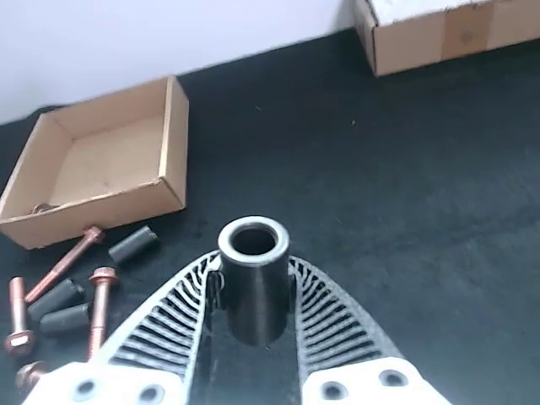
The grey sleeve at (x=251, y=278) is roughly 1.9 cm across.
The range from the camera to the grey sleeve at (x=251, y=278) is 10.3 cm.
